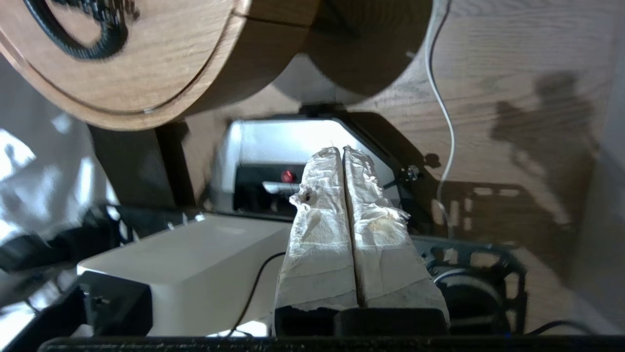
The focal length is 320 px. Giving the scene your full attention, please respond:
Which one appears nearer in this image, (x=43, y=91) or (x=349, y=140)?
(x=43, y=91)

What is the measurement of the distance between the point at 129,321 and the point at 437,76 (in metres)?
0.786

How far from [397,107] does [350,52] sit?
0.630 feet

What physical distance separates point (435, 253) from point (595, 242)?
0.576m

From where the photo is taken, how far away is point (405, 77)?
0.803 m

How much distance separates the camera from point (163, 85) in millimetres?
319

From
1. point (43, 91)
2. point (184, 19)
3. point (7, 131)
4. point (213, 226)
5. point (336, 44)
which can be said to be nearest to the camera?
point (184, 19)

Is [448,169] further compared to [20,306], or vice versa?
[448,169]

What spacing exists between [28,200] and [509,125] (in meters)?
1.117

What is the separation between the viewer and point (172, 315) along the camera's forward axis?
29.9 centimetres

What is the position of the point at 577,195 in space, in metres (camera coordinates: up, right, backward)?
(-0.045, 0.653, -0.771)

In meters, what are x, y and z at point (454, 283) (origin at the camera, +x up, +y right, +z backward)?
(-0.134, 0.177, -0.394)

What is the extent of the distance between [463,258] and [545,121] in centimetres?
52.8

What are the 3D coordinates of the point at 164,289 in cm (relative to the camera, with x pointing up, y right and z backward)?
(-10.6, -14.3, -29.5)

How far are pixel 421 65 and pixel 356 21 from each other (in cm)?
20.1

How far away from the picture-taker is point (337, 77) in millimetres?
861

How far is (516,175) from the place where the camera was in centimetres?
80.1

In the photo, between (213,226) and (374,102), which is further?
(374,102)

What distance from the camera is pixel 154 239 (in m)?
0.430

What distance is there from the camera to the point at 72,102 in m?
0.372

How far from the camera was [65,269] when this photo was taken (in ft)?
1.796

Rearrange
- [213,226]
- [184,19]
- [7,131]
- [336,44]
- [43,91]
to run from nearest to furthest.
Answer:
[184,19], [43,91], [213,226], [7,131], [336,44]

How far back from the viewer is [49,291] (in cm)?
53.9
